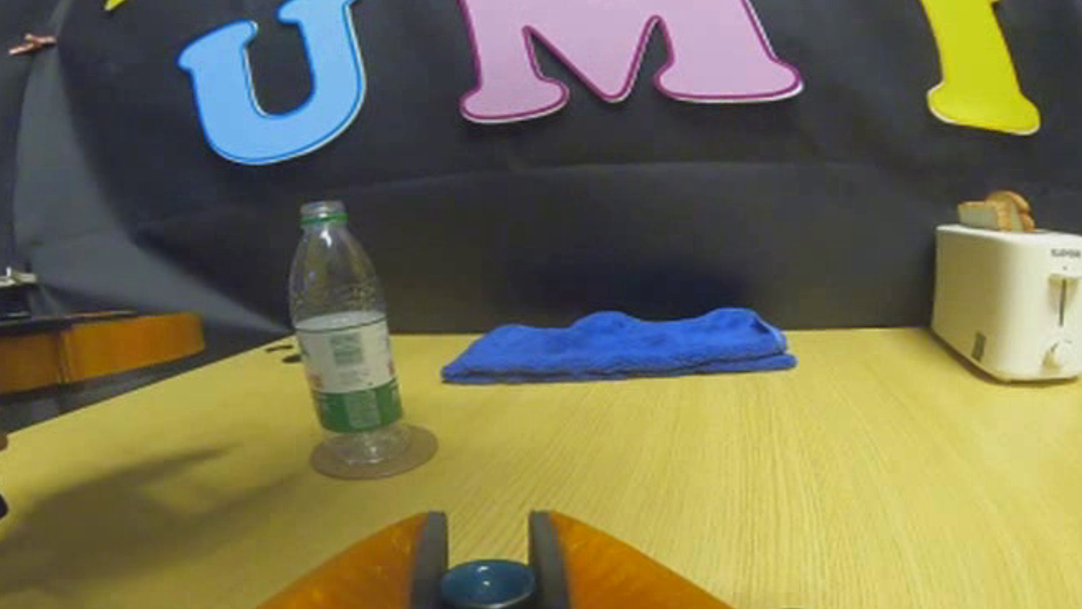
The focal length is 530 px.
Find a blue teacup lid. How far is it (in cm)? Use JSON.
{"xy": [485, 585], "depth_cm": 10.3}
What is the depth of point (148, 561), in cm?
25.2
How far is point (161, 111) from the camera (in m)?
0.678
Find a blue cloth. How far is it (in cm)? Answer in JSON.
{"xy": [609, 345], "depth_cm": 55.0}
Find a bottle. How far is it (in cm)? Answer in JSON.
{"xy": [338, 303], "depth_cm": 34.6}
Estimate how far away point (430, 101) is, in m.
0.573
